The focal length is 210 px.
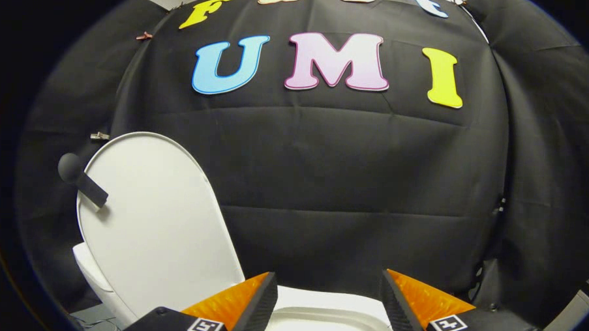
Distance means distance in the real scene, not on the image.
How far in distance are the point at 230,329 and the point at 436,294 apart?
0.11 m

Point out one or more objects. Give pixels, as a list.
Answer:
- white toilet lid [158, 227]
- dark handle [82, 180]

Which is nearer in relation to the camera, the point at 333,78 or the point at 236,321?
the point at 236,321

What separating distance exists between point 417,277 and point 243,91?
3.528 ft

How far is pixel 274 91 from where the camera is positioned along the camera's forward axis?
0.73 metres

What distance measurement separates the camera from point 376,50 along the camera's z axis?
66.5 centimetres

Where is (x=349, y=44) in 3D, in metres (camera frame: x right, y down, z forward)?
(0.181, -0.545, 0.682)

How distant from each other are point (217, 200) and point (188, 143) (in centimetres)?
28.3

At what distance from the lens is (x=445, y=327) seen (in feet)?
0.14

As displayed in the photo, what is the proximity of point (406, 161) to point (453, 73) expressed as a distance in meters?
0.50

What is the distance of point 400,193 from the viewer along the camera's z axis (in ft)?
2.14

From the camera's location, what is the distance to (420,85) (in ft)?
2.10

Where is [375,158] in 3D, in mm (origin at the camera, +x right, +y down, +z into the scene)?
(263, -33, 668)

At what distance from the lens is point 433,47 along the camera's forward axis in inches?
24.59

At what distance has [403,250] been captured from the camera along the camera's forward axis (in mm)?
645

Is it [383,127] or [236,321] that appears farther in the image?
[383,127]

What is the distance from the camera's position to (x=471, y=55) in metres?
0.59
